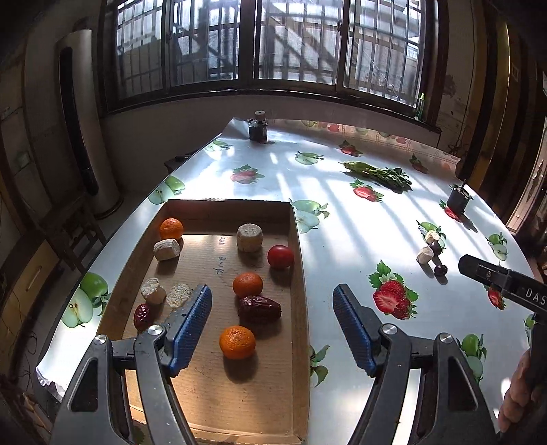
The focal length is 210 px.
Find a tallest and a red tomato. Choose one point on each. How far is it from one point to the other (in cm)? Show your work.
Tallest: at (250, 237), depth ≈ 25.8 cm
Red tomato: at (280, 256), depth ≈ 24.5 cm
Offset across the image ≈ 4.3 cm
Depth offset = 25.8 - 24.5 = 1.3 cm
Total distance = √(offset across the image² + depth offset²) = √(4.3² + 1.3²) = 4.5 cm
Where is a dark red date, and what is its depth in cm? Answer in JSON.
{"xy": [259, 309], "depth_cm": 19.2}
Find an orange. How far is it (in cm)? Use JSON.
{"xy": [237, 341], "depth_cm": 16.2}
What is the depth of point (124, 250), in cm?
25.0
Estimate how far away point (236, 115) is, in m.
1.16
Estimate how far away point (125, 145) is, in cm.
133.5
